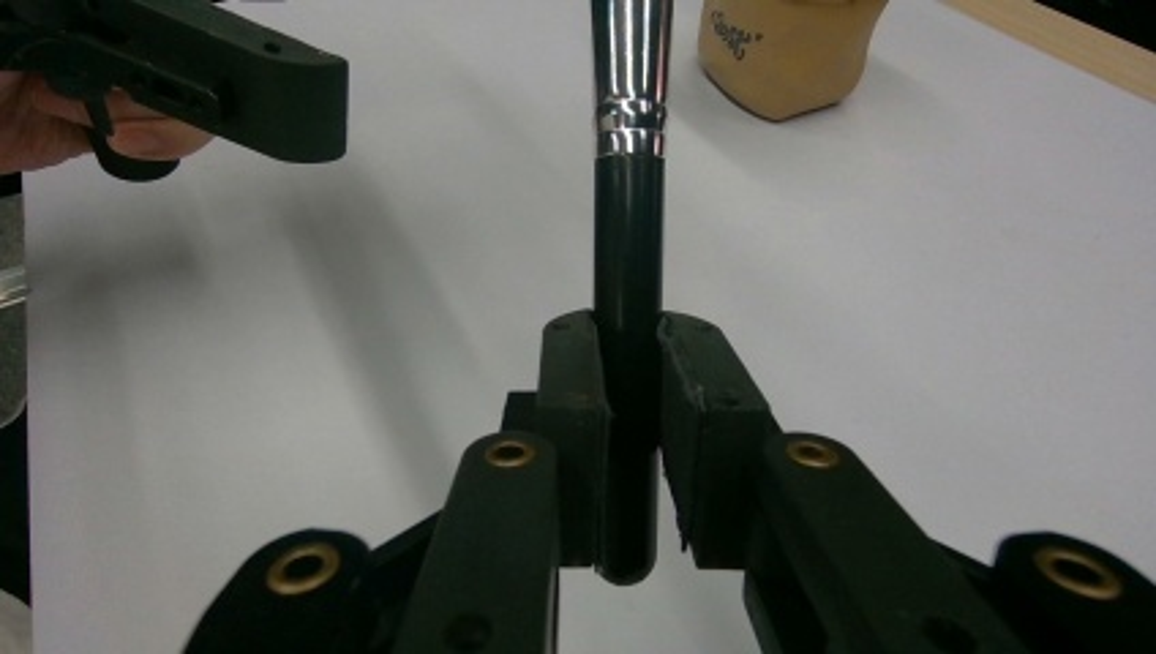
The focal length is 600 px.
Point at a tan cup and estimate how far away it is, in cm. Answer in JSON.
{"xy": [781, 47], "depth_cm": 26.0}
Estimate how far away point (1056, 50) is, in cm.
35.7
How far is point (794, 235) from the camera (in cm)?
24.1
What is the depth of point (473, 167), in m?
0.269
